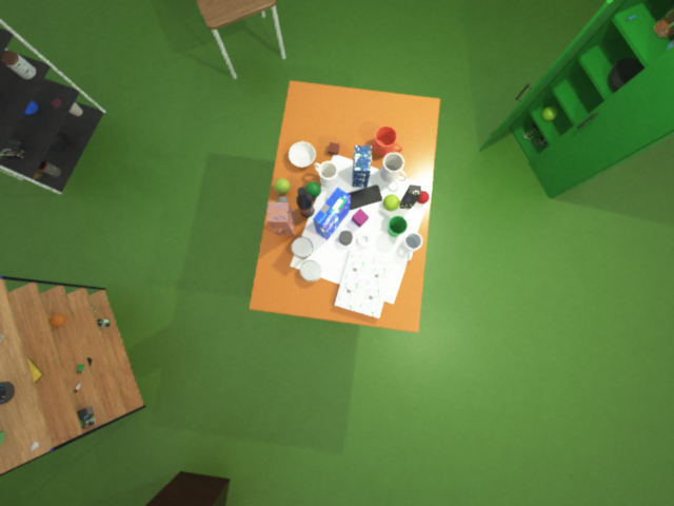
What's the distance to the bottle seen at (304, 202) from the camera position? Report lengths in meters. 1.27
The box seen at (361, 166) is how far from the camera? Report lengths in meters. 1.29
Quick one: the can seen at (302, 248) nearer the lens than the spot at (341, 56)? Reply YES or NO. YES.
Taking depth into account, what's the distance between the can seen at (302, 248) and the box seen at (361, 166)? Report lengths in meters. 0.39
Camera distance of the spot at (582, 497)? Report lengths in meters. 2.00
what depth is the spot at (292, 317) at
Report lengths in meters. 2.19
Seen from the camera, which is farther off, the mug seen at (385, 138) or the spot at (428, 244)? spot at (428, 244)
